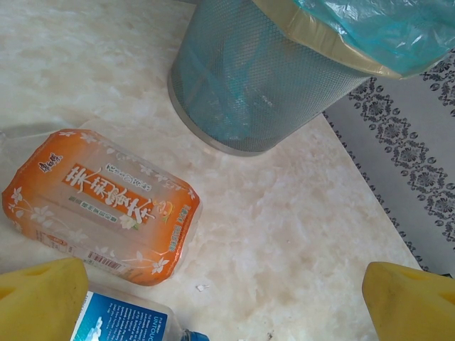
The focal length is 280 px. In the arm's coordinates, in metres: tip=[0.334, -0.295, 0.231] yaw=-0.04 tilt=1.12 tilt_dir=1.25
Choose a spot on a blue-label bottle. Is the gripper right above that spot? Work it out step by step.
Blue-label bottle: at (124, 320)
Where the gripper would land: (116, 319)
Offset right in the image: about 0.006 m
Offset up in the image: about 0.000 m
Image right, in the arm's axes = (cos(yaw), sin(yaw)) = (cos(-0.04), sin(-0.04)) = (0.999, -0.040)
Image up, in the arm's axes = (-sin(yaw), cos(yaw)) = (0.040, 0.999)
Move = offset right * image right + offset up * image up = 0.006 * (0.999, -0.040) + 0.000 * (0.040, 0.999) = (0.006, 0.000) m
Goal = tip + move = (0.334, -0.295) + (0.006, 0.000) = (0.340, -0.295) m
Distance to move = sqrt(0.006^2 + 0.000^2) = 0.006 m
Lined up (within 0.02 m)? 0.006 < 0.02, so yes
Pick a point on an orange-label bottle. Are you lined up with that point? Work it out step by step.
Orange-label bottle: at (106, 206)
Where the gripper would land: (116, 319)
Offset right in the image: about -0.029 m
Offset up in the image: about 0.077 m
Image right, in the arm's axes = (cos(yaw), sin(yaw)) = (cos(-0.04), sin(-0.04)) = (0.999, -0.040)
Image up, in the arm's axes = (-sin(yaw), cos(yaw)) = (0.040, 0.999)
Move = offset right * image right + offset up * image up = -0.029 * (0.999, -0.040) + 0.077 * (0.040, 0.999) = (-0.026, 0.078) m
Goal = tip + move = (0.334, -0.295) + (-0.026, 0.078) = (0.308, -0.217) m
Distance to move = sqrt((-0.026)^2 + 0.078^2) = 0.082 m
Lined up (within 0.02 m)? 0.082 >= 0.02, so no
